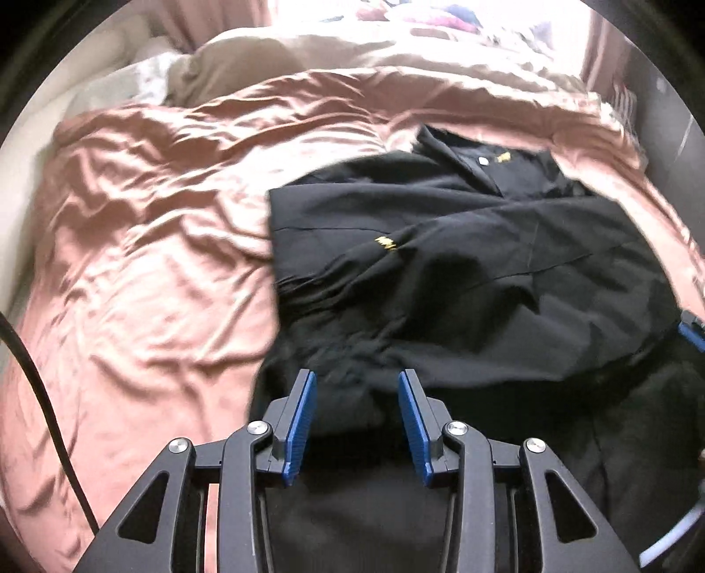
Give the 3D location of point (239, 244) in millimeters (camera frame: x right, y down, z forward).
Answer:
(-114, -60, 252)

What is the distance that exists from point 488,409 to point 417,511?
7.7cm

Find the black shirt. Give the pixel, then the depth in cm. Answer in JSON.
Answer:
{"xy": [463, 273], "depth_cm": 18.9}

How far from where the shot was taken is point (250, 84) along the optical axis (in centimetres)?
46.7

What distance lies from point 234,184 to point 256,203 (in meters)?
0.067

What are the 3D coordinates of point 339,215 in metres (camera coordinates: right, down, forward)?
(-0.013, -0.081, 0.238)

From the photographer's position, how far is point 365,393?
151 millimetres

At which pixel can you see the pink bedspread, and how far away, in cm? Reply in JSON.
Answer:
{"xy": [154, 265], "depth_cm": 26.1}

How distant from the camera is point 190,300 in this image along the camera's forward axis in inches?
9.02

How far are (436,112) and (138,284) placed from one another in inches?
21.62

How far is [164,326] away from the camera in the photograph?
21.5 cm

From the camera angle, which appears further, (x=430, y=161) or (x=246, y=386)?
(x=430, y=161)

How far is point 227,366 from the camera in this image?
0.193 meters

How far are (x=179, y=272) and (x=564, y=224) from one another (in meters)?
0.428

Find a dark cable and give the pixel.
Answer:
(40, 397)

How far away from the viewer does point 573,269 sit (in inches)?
7.78

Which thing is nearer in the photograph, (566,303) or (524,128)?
(566,303)

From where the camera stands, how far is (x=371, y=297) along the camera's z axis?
187mm

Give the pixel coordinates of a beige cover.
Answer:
[273, 57]

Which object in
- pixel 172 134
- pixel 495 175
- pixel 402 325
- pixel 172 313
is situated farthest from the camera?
pixel 172 134

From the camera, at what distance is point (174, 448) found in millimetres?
62
